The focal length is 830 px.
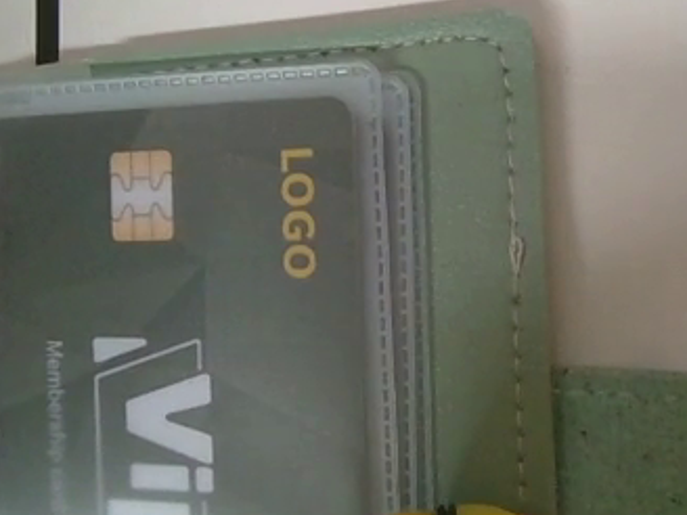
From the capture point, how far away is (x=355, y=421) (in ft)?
0.32

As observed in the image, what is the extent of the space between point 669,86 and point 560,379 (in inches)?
1.40

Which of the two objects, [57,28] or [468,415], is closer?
[468,415]

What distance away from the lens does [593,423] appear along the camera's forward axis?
91mm

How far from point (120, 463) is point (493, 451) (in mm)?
46

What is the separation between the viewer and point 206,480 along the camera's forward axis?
0.336ft

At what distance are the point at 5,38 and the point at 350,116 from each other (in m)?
0.06

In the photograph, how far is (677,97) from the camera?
90mm

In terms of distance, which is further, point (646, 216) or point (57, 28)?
point (57, 28)

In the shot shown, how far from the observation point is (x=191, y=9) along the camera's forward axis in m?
0.11

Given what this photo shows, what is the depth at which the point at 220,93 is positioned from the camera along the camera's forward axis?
0.329 ft

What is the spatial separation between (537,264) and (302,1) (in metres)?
0.04

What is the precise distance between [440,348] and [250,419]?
24 mm

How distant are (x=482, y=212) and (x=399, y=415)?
0.083 feet

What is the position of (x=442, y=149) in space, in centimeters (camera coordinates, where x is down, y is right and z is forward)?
(-1.2, 1.2, 9.5)

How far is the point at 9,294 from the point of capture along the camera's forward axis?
111 millimetres

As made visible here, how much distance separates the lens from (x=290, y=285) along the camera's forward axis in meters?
0.10

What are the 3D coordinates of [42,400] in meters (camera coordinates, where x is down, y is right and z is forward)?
(0.018, -0.038, 0.110)

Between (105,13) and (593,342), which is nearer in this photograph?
(593,342)

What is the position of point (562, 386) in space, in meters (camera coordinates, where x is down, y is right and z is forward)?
(0.015, 0.025, 0.093)

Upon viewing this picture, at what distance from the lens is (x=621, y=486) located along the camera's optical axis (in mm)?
90
